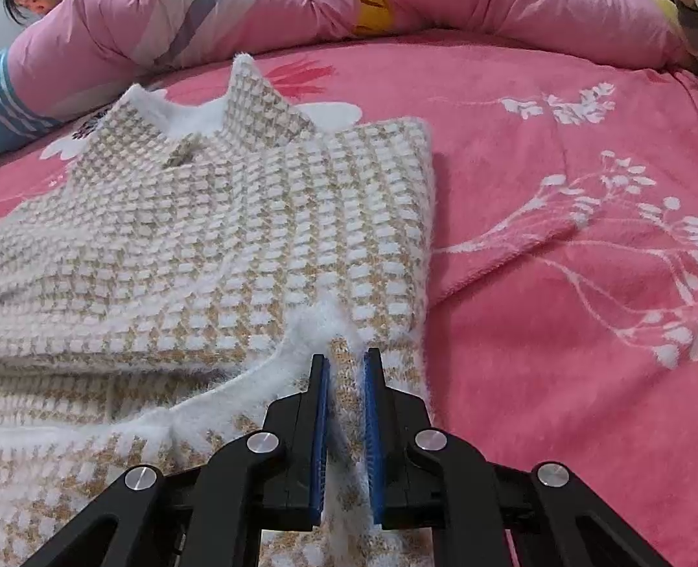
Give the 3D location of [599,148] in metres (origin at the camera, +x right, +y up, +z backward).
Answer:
(0.210, 0.111, -0.271)

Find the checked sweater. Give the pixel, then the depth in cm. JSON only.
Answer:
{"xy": [192, 235], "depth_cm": 21.6}

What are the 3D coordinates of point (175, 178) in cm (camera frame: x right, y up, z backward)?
(-11.8, 7.1, -24.8)

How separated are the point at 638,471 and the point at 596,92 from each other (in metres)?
0.390

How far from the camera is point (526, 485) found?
6.8cm

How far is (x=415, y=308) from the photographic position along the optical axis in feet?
0.526

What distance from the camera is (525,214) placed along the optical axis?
213 millimetres

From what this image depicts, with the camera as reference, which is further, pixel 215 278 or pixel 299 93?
pixel 299 93

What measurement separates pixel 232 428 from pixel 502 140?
273mm

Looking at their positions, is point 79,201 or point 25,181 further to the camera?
point 25,181

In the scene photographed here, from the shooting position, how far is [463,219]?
0.726ft

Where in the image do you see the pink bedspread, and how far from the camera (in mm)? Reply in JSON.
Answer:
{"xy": [574, 293], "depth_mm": 181}

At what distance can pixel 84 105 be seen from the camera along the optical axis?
571 mm

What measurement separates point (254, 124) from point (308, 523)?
11.30 inches

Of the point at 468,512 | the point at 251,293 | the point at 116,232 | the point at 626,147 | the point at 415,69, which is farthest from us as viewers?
the point at 415,69

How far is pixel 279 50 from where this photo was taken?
1.783ft

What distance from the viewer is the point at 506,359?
6.75 inches

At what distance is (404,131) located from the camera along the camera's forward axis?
0.241 m

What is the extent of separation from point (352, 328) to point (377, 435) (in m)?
0.067
